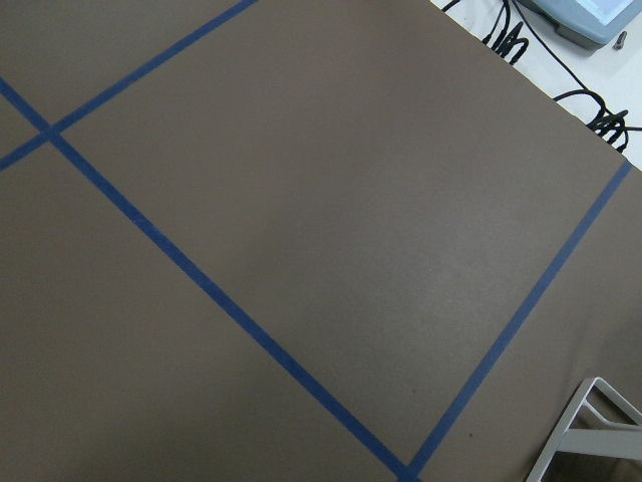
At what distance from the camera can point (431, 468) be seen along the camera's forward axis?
0.345 m

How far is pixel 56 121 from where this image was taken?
0.388 metres

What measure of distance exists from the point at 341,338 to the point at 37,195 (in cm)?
26.4

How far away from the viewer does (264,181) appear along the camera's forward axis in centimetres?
40.4

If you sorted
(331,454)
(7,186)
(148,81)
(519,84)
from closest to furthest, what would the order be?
1. (331,454)
2. (7,186)
3. (148,81)
4. (519,84)

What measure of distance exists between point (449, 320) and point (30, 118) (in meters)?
0.388

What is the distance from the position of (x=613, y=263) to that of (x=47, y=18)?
0.575m

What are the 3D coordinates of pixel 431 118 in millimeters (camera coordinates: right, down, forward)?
(109, -120, 463)

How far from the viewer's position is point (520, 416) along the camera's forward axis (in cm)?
37.1

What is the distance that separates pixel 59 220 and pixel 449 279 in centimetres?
32.2

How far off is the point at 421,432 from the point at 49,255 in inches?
12.27

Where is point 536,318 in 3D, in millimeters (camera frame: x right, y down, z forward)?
(187, 69, 405)

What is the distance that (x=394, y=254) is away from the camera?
402mm

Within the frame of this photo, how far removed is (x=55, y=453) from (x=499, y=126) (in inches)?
18.59

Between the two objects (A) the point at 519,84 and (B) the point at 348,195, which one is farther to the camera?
(A) the point at 519,84

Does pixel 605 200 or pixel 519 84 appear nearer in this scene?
pixel 605 200

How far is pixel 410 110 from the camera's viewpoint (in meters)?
0.462

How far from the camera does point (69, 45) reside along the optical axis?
0.417 m

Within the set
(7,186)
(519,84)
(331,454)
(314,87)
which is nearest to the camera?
(331,454)

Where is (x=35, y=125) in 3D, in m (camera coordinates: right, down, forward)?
(-0.238, -0.095, 0.384)

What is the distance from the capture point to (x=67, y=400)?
317mm

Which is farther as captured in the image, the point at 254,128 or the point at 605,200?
the point at 605,200

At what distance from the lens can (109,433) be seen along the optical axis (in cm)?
31.5
